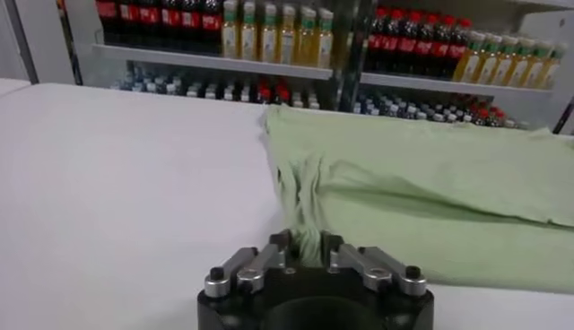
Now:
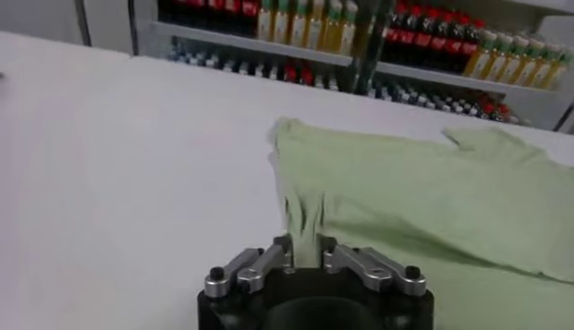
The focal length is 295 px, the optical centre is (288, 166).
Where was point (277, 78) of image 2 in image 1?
[250, 99]
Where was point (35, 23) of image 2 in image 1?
out of view
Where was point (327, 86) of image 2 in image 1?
[307, 104]
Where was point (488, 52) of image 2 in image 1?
[477, 53]
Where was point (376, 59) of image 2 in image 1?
[359, 70]
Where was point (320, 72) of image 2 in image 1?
[298, 89]
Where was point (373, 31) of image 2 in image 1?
[353, 39]
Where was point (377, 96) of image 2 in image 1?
[362, 110]
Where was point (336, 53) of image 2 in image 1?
[314, 66]
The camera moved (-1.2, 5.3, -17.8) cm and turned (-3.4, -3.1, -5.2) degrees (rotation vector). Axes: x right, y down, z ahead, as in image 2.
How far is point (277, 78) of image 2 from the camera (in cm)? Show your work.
In image 1: (250, 99)
Lens distortion: small
Without the rotation = (250, 99) rotated by (3.4, 3.1, 5.2) degrees = (273, 78)
Parallax in x = 273 - 277 = -4 px, too small to triangulate
Depth by eye: about 139.4 cm
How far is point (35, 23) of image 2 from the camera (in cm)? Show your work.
In image 1: out of view, so can't triangulate
Depth by eye: about 185.0 cm
